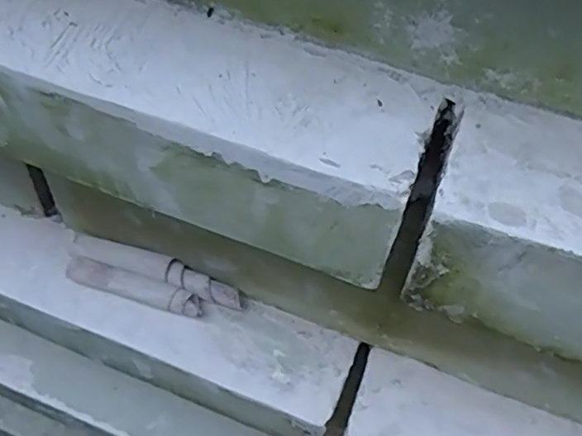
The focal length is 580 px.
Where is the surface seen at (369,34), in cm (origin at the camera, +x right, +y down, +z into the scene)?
(4.0, -9.5, 29.8)

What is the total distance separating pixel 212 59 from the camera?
0.30m

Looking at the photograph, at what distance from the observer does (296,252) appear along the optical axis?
0.31 metres

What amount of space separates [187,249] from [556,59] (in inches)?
13.38

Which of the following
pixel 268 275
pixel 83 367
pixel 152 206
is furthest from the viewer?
pixel 83 367

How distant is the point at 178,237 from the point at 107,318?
9.5 cm

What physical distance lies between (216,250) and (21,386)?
0.42 metres

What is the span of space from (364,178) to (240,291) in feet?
0.95

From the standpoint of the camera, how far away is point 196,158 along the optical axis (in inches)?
11.22

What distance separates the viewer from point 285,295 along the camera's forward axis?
0.51 metres

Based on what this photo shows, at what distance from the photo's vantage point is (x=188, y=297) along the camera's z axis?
0.50m

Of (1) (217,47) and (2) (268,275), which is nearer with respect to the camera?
(1) (217,47)

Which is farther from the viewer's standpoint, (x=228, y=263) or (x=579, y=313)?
(x=228, y=263)

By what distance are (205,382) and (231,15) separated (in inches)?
11.97

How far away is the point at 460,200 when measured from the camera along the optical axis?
0.824 feet

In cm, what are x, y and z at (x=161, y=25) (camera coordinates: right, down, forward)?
(-7.2, -10.7, 32.0)

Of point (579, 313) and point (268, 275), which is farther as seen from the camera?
point (268, 275)

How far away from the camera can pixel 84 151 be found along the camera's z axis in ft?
1.03

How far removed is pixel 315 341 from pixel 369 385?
5.9cm

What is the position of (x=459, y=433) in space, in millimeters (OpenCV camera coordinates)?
(136, 175, 466)

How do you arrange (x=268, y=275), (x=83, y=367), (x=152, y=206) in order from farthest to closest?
(x=83, y=367) > (x=268, y=275) > (x=152, y=206)

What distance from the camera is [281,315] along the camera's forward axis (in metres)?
0.53

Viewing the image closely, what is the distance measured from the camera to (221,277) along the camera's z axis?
51.9 cm
